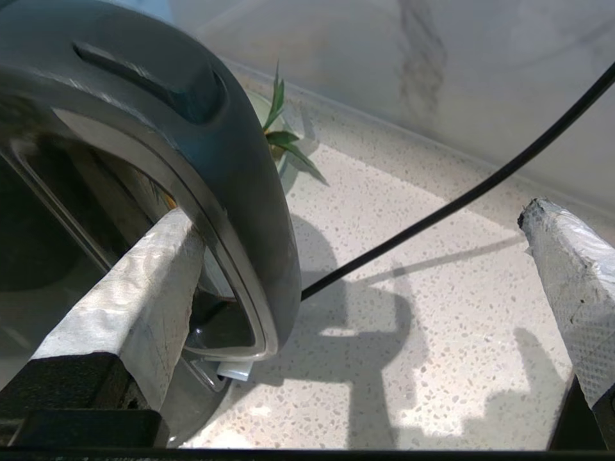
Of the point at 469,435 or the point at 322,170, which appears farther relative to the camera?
the point at 322,170

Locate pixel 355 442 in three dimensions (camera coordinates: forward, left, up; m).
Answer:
(0.278, -0.033, -0.145)

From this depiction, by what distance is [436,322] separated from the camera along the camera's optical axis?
1.067 ft

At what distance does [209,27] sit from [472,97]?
0.250m

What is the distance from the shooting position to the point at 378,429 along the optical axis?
282mm

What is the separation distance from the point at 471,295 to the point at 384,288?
2.85 inches

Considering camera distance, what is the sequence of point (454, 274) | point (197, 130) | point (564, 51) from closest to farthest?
point (197, 130), point (564, 51), point (454, 274)

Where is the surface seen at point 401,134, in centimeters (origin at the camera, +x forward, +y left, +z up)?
(36.8, -8.4, 8.5)

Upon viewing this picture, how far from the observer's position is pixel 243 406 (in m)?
0.301

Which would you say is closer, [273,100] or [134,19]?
[134,19]

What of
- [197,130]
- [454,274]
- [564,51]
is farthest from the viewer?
[454,274]

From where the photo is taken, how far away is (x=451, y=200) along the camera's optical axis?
368mm

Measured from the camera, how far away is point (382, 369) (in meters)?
0.307

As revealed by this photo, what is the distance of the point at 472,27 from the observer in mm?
267

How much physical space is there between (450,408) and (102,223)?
25.8 cm

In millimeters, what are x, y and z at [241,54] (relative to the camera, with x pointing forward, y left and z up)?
(396, 62, 166)

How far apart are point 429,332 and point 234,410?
15.8 cm

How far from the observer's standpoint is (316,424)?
28.8 centimetres

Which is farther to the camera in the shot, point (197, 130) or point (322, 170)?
point (322, 170)

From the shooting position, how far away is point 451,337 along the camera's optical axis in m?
0.317

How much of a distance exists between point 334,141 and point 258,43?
0.372 feet

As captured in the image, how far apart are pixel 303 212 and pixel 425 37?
0.603 feet

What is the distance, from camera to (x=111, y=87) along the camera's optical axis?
85 mm
